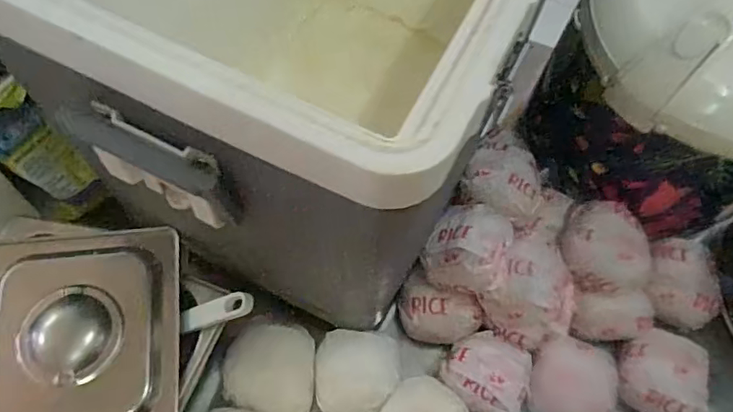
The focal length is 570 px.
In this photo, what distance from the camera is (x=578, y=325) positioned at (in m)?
0.563

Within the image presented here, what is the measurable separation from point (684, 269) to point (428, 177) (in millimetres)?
408

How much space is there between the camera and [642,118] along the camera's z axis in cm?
47.1

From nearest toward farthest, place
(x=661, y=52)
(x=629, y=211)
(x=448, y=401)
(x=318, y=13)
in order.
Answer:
(x=661, y=52) → (x=448, y=401) → (x=629, y=211) → (x=318, y=13)

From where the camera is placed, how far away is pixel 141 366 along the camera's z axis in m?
0.441

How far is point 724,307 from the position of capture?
1.878 ft

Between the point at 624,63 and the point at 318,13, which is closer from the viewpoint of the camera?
the point at 624,63

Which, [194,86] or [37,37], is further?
[37,37]

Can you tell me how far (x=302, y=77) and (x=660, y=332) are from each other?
483 mm

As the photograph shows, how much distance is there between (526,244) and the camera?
53.5 cm

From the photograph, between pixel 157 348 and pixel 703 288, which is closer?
pixel 157 348

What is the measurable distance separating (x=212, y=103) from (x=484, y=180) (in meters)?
0.338

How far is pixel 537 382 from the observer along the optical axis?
1.787ft

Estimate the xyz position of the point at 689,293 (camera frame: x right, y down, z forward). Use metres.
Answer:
(0.320, 0.087, 0.565)

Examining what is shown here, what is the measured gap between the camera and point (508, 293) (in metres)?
0.514

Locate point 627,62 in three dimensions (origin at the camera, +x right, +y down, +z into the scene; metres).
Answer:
(0.211, -0.116, 0.465)

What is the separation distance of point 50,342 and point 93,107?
21.8 centimetres

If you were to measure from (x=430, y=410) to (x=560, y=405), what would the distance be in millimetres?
135

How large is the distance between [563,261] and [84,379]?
42.6 cm

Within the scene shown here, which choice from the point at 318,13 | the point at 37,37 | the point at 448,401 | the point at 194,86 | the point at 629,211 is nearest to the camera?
the point at 194,86

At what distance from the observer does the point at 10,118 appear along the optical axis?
49.3 cm

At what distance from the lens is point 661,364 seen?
53.0 cm

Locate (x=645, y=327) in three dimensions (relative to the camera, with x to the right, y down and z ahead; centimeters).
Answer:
(26.6, 11.6, 54.3)
